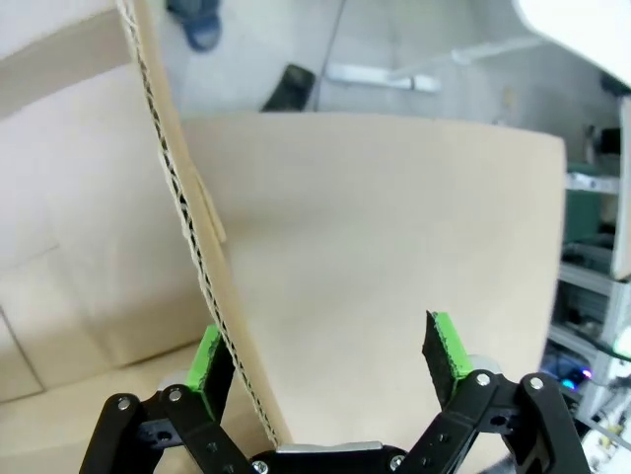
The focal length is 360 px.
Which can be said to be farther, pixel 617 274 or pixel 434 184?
pixel 617 274

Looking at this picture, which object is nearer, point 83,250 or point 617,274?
point 83,250

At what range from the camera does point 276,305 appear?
0.324 m

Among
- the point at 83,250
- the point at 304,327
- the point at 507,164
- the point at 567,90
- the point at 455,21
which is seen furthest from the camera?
the point at 567,90

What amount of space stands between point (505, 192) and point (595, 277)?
1053 millimetres

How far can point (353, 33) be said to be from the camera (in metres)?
1.157

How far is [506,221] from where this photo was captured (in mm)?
403

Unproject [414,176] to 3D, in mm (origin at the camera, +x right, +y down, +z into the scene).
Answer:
(99, -69, 348)

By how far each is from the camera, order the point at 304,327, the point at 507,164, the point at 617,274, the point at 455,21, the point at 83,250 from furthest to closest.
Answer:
the point at 455,21 → the point at 617,274 → the point at 507,164 → the point at 304,327 → the point at 83,250

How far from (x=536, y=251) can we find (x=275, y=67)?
3.295 ft

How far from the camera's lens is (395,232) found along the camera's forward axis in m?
0.351

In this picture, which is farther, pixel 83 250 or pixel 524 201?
pixel 524 201

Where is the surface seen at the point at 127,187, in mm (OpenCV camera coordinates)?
(-150, -46, 256)

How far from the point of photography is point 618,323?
99.5cm

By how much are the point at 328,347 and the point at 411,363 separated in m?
0.112

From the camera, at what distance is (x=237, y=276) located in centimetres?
30.7

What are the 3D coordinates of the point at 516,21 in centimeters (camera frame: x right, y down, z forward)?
(103.9, -116.3, 139.7)

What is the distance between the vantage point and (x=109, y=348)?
0.898 ft

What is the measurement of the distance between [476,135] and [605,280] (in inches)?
43.68

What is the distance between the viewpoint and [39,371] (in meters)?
0.252

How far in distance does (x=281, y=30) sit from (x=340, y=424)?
46.55 inches

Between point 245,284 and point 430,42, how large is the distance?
1394 mm

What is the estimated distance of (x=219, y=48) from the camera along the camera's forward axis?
1.027m
